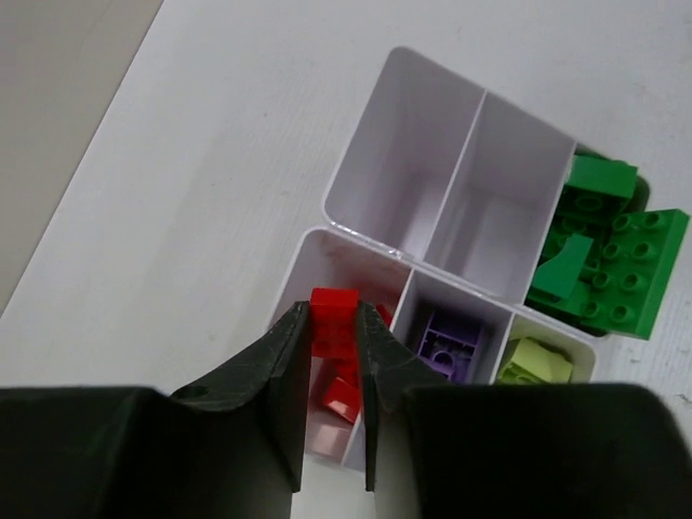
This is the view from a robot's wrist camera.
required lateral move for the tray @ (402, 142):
right
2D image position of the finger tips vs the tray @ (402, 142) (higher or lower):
lower
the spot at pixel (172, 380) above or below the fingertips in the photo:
below
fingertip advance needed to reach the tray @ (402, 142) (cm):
14.4
